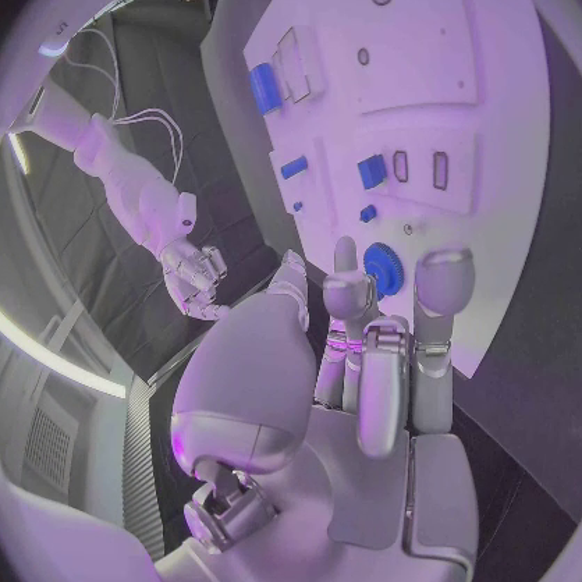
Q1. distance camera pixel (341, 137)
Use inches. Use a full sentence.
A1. Pixel (341, 137) is at a depth of 7.1 inches.

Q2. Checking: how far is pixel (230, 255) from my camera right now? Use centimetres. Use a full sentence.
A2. In this image, the depth of pixel (230, 255) is roughly 119.2 centimetres.

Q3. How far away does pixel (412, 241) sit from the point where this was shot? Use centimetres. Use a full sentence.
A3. The estimated depth of pixel (412, 241) from the camera is 16.1 centimetres.

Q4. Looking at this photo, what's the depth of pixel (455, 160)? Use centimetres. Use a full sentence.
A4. In this image, the depth of pixel (455, 160) is roughly 8.7 centimetres.

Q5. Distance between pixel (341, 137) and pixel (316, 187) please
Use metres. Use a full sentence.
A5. distance from pixel (341, 137) to pixel (316, 187) is roughly 0.085 metres

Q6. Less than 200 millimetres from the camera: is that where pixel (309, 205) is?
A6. Nope.

